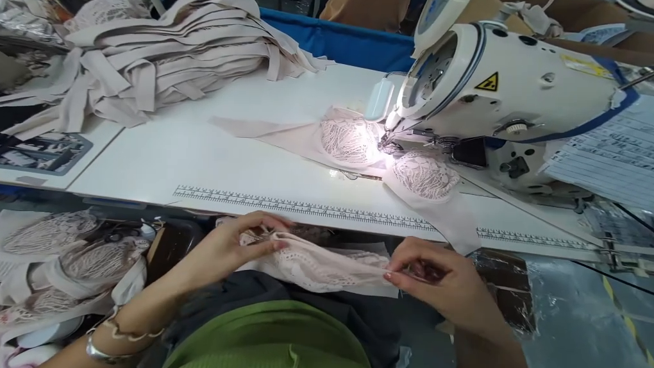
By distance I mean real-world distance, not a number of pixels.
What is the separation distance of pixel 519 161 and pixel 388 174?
0.240 m

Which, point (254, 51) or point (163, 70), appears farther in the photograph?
point (254, 51)

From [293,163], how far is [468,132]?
26.7 centimetres

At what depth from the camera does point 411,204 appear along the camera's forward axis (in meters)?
0.334

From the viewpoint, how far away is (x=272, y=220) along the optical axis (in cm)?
26.6

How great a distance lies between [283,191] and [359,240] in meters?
0.232

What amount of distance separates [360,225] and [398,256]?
0.109 m

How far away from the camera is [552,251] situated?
382mm

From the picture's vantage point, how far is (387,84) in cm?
26.8

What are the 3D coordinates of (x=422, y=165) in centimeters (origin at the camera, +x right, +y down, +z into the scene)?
(16.7, -4.3, 36.1)

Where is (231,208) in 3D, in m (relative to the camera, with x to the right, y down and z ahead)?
(-0.145, 0.048, 0.304)

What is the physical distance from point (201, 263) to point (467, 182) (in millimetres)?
462

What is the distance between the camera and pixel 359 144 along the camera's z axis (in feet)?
1.209

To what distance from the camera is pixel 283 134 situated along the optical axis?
1.206 feet

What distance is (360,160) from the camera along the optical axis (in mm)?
369

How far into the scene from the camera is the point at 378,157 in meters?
0.385

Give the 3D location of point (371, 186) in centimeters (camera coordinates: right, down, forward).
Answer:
(7.9, 0.5, 36.2)

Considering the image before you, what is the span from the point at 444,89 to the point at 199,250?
32.1 cm

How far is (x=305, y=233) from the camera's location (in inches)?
16.99
